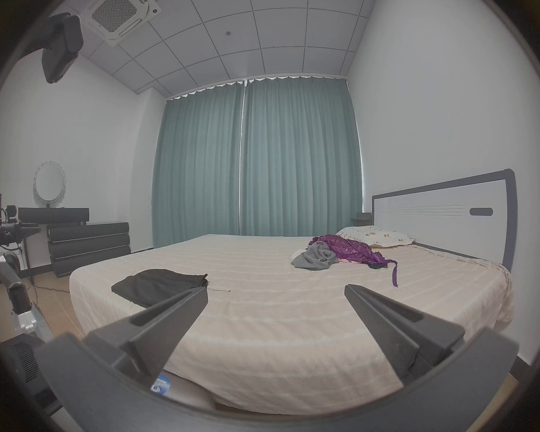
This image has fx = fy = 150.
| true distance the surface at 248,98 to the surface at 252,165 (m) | 1.15 |
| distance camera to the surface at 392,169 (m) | 1.20 |
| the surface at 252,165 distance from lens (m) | 2.00 |
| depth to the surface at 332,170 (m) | 1.88 |
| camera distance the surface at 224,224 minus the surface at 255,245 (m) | 0.85 |
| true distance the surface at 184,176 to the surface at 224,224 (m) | 1.01 |
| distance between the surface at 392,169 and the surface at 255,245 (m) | 1.50 |
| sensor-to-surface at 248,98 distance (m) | 1.97 |
